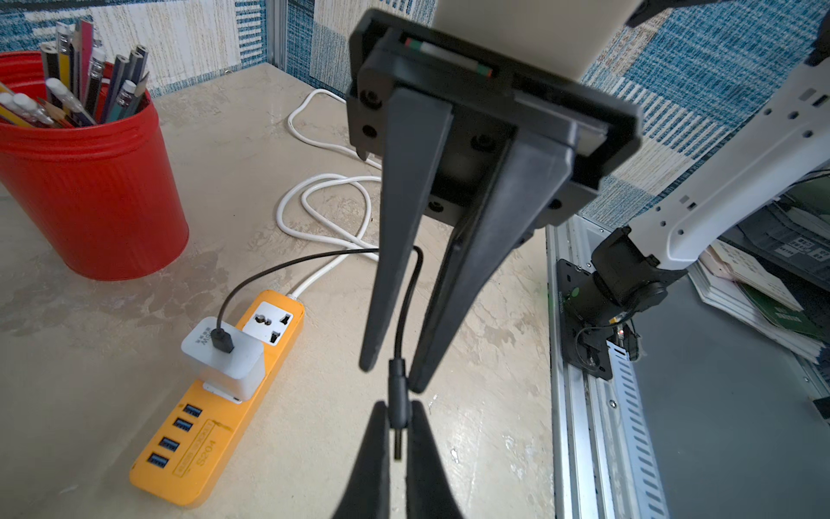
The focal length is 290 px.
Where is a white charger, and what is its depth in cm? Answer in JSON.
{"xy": [231, 372], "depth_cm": 19.8}
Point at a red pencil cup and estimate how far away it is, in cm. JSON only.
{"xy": [87, 179], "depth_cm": 21.5}
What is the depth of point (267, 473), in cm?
23.1
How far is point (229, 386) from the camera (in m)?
0.21
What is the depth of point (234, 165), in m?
0.43
